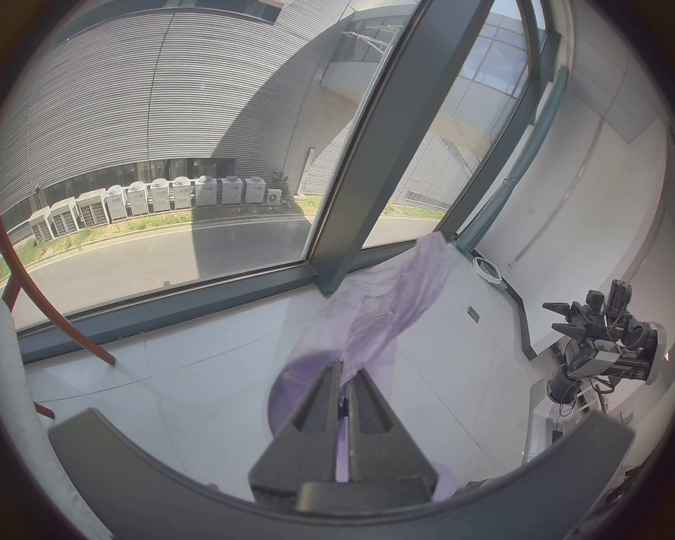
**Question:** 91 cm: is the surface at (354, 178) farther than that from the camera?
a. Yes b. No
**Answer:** b

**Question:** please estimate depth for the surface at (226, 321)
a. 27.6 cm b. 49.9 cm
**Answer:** b

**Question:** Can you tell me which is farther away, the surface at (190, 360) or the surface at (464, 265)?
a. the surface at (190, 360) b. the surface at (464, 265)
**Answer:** b

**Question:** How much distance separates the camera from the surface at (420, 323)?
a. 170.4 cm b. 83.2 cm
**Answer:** b

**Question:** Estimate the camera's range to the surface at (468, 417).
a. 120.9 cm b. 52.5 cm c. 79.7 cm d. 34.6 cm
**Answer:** b

